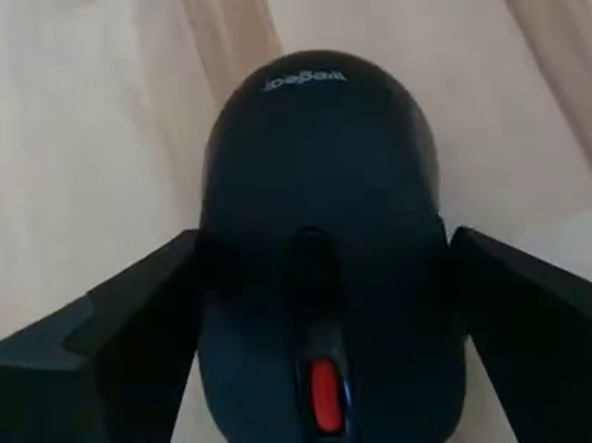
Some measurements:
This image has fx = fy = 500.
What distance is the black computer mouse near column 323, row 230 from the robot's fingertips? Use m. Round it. 0.02 m.
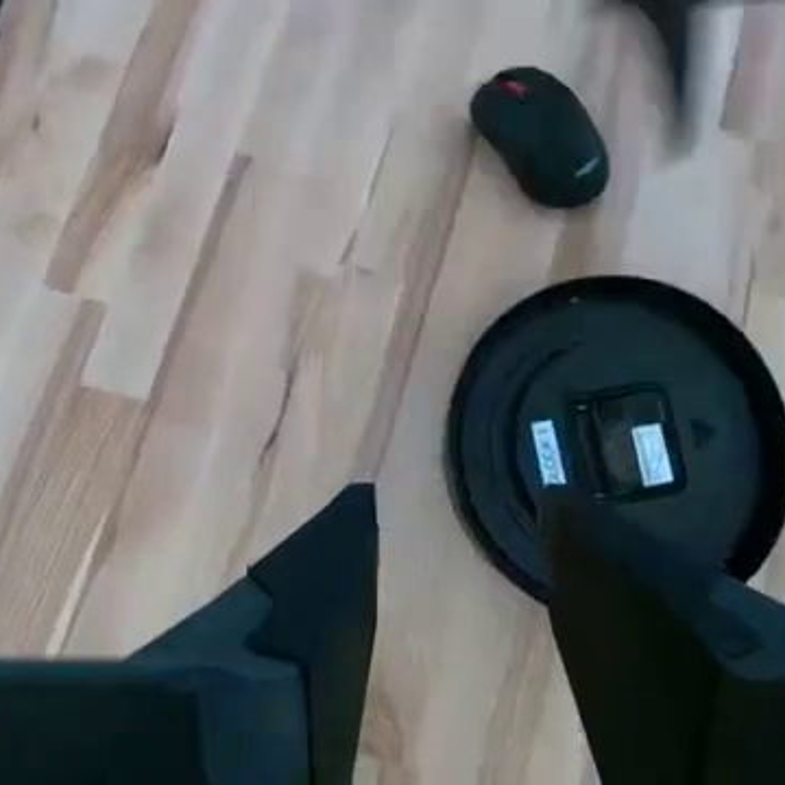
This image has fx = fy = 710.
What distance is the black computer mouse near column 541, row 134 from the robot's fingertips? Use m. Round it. 0.40 m.
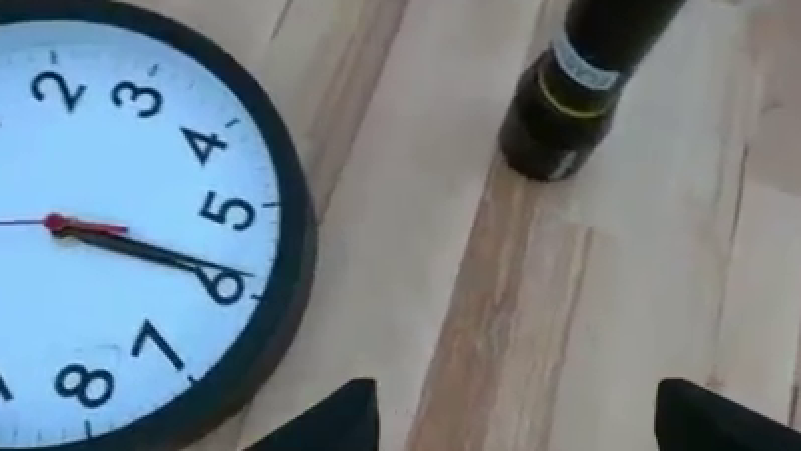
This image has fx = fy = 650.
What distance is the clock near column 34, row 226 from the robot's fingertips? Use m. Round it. 0.26 m.
